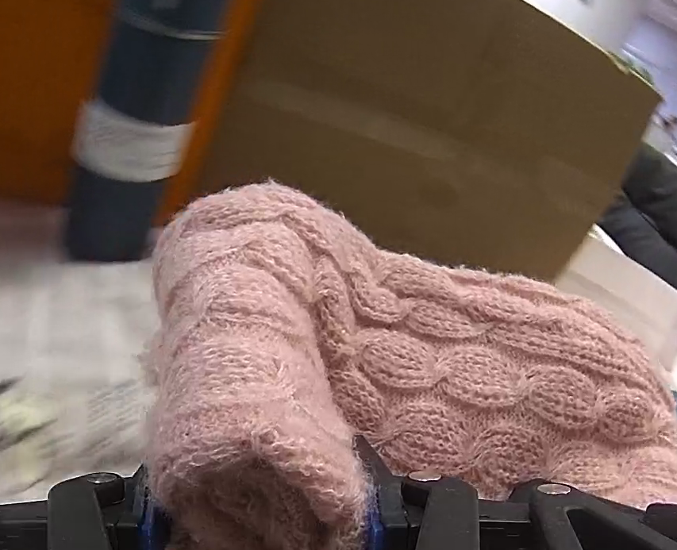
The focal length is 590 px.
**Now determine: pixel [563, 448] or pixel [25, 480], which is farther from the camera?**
pixel [25, 480]

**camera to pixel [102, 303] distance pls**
0.344 m

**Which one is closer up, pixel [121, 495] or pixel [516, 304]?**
pixel [121, 495]

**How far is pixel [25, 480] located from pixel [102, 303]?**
0.142 m

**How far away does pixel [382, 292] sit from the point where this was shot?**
0.166 m

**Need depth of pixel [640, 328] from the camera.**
0.682 m

